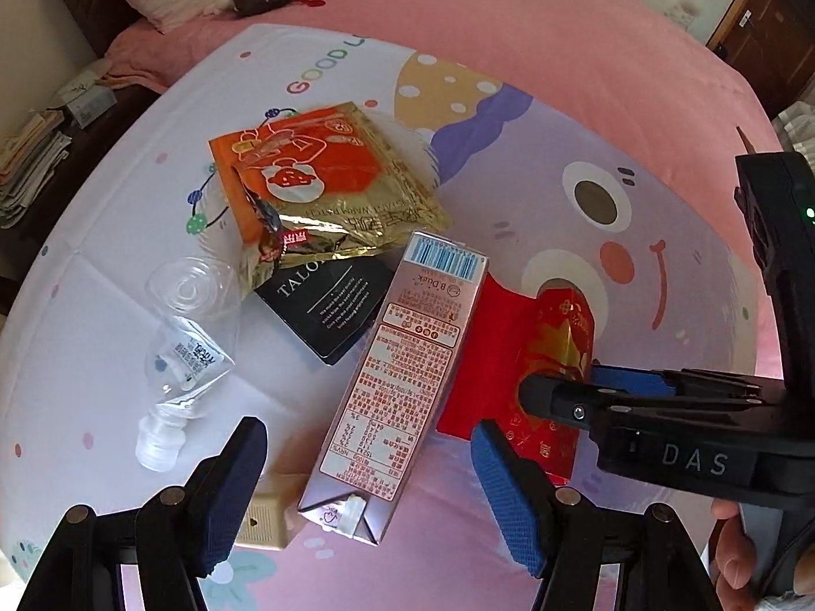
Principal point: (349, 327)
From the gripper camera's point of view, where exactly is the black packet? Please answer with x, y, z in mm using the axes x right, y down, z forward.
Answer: (-21, -18, 196)
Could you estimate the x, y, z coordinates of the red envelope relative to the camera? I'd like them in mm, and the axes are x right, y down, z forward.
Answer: (72, 17, 181)
